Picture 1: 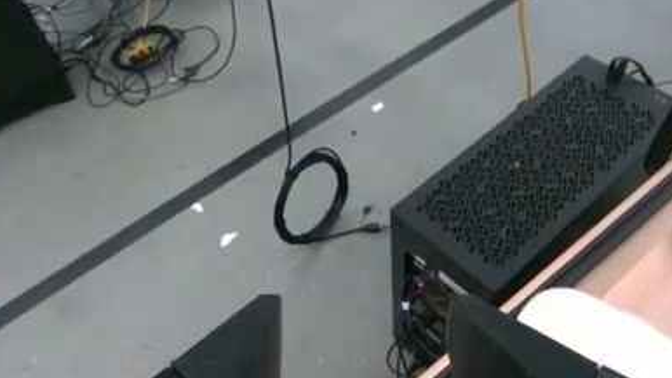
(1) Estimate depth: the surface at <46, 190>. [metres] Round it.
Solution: 1.9
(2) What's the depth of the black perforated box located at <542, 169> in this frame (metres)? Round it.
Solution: 1.0
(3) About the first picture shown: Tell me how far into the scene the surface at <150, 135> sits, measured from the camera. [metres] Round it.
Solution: 2.1
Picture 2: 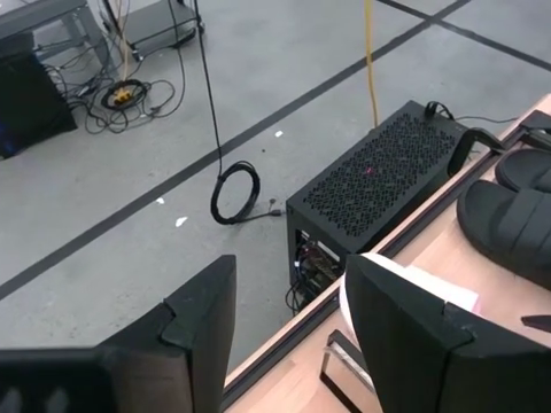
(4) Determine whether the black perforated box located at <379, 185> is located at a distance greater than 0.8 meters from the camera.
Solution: yes
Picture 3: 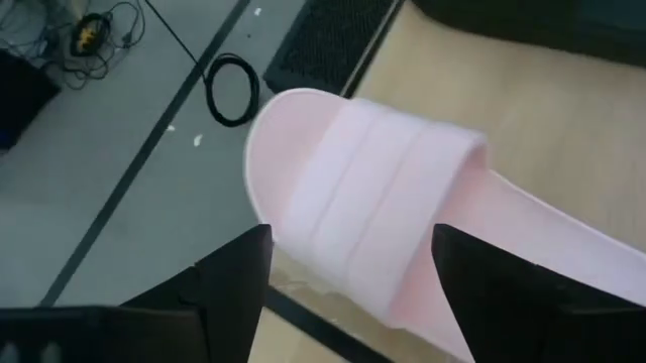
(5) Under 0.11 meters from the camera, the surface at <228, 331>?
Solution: yes
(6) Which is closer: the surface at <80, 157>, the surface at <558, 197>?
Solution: surface at <558, 197>
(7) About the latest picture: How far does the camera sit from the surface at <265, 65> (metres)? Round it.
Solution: 1.5
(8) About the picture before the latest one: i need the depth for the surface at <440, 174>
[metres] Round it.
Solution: 1.1
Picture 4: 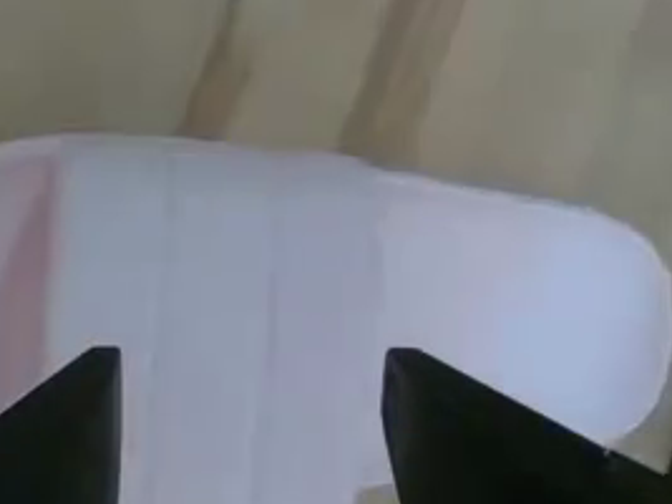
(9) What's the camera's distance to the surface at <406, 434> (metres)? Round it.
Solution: 0.1
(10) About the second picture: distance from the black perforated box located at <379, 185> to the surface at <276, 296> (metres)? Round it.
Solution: 0.7
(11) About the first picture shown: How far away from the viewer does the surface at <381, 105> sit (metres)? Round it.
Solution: 2.1
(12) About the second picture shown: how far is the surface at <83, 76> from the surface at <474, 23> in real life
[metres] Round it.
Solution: 2.6
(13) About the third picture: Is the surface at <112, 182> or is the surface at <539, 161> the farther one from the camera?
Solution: surface at <112, 182>
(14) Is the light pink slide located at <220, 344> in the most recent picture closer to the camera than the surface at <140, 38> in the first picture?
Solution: yes
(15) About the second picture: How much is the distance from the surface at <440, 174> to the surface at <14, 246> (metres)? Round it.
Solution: 1.8
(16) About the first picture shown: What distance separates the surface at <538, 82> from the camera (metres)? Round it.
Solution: 2.1
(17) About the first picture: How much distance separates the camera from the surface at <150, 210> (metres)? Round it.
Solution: 1.8
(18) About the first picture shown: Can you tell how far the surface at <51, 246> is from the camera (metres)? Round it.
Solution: 1.8
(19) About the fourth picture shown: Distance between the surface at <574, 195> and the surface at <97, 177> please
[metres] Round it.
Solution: 0.2
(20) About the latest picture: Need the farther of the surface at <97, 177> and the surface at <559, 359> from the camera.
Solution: surface at <559, 359>
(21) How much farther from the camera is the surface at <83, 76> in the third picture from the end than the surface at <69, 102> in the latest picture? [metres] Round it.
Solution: 2.1
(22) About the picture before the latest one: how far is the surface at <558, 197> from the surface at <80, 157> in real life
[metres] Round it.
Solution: 2.0
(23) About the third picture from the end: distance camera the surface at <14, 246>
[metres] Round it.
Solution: 1.7
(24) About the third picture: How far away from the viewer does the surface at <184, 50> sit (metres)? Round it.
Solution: 1.7
